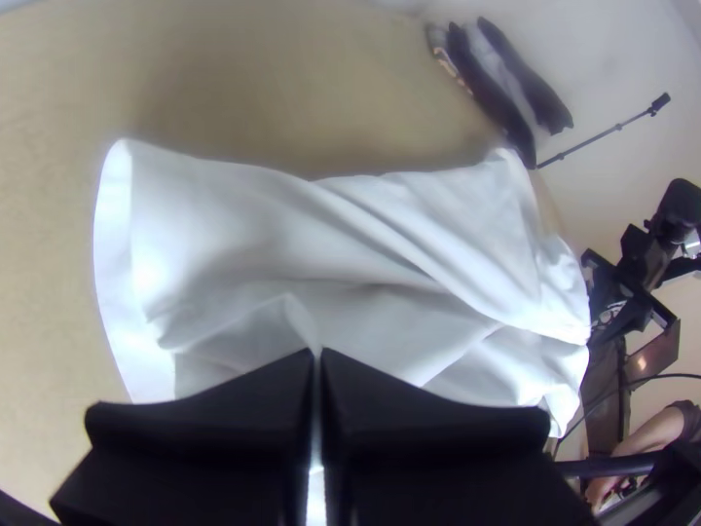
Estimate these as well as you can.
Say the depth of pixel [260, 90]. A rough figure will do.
Looks like 9in.
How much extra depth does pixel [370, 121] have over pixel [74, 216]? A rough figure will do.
That's about 7in.
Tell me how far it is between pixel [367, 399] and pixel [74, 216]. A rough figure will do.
7in or so.
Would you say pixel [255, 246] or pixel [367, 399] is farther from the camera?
Pixel [255, 246] sits farther back.
